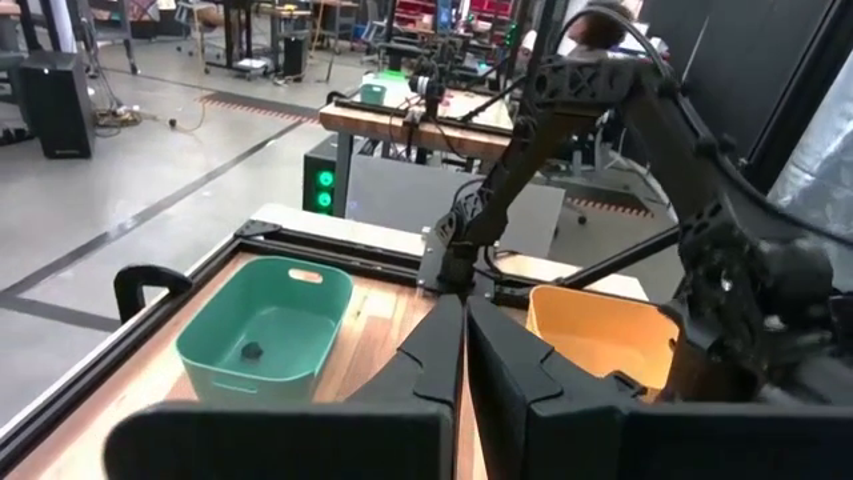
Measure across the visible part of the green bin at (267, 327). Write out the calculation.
Physical span: about 15.5 cm
Edge pixels: (203, 308), (326, 355)
Span in the image = sqrt((326 - 203)^2 + (355 - 308)^2) = 132 px
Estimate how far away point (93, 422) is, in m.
0.43
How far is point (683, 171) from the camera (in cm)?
33.0
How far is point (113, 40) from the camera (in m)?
5.21
